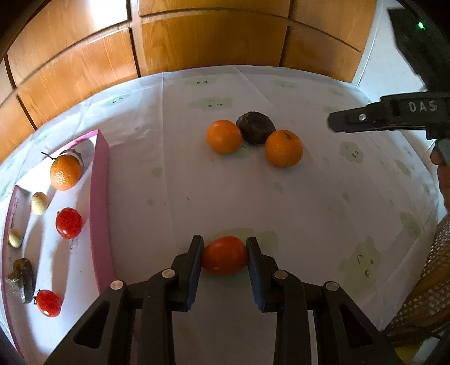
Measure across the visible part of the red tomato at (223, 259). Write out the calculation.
Real size ≈ 2.5 cm
Opposite edges: (222, 236), (225, 275)
Size in the image = sqrt((225 - 222)^2 + (275 - 236)^2) = 39 px
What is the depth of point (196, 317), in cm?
9.7
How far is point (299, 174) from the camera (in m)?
0.17
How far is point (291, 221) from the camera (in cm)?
14.1
